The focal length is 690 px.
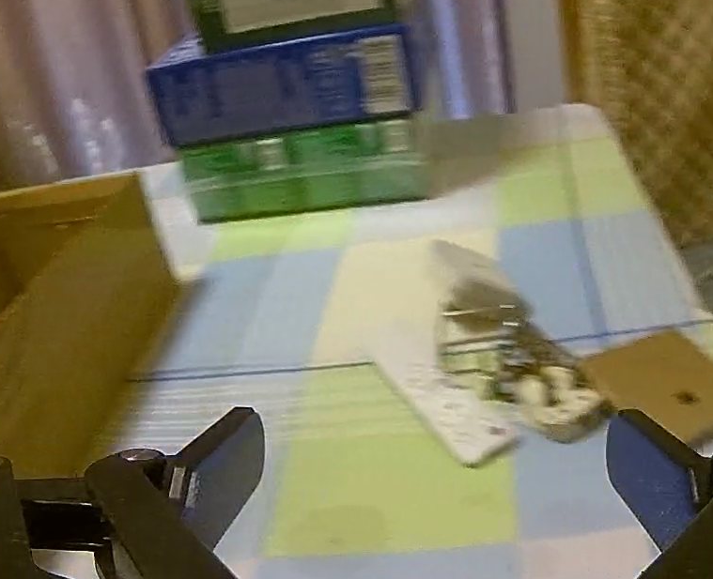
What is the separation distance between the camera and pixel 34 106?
1.82 m

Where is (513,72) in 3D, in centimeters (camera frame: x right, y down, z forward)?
(37.4, -52.4, 161.7)

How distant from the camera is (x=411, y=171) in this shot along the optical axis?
70.4 centimetres

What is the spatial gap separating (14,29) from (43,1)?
0.13 meters

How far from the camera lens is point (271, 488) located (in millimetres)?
445

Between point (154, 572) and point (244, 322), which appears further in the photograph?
point (244, 322)

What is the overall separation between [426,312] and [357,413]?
0.386 ft

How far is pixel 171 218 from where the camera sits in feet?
2.67

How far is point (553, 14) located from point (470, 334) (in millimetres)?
507

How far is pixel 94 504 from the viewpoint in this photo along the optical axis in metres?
0.09

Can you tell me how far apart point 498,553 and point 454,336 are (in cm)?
20.1

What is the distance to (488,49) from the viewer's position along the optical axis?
1627mm

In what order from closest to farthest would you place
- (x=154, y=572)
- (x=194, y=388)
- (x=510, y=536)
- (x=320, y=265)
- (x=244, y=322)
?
(x=154, y=572) < (x=510, y=536) < (x=194, y=388) < (x=244, y=322) < (x=320, y=265)

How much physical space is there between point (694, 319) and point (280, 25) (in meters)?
0.46

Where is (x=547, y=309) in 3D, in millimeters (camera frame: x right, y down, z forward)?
(148, 16, 535)

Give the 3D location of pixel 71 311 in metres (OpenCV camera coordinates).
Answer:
(-0.215, 0.018, 0.503)

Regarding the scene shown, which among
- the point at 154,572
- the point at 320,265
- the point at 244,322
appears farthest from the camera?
the point at 320,265

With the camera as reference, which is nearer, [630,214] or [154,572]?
[154,572]

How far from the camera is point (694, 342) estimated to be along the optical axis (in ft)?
1.44

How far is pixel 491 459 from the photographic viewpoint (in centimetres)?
42.4

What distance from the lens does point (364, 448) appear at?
1.502 ft

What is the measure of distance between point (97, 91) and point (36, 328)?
1.52 metres

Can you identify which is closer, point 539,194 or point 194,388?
point 194,388
